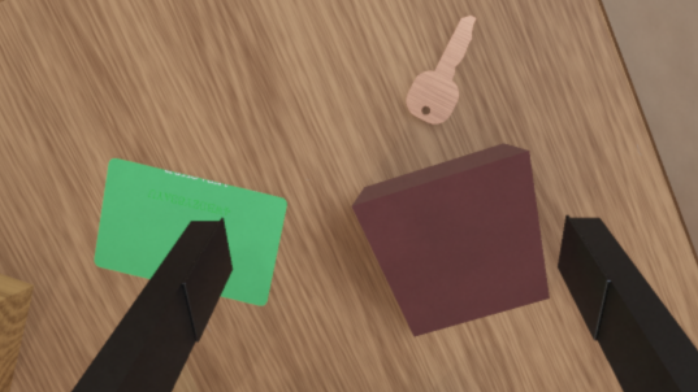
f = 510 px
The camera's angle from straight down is 11 degrees.
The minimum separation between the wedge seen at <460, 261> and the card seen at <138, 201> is 37 mm.
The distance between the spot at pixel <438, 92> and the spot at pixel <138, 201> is 149 mm.
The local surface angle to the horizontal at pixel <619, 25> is 90 degrees.
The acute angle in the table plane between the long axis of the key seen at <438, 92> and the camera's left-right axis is 64 degrees.
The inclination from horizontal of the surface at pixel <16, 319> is 90 degrees.
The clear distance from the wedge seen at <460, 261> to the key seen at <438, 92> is 17 mm.
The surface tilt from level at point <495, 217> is 34 degrees.
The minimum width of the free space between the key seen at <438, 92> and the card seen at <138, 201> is 70 mm.
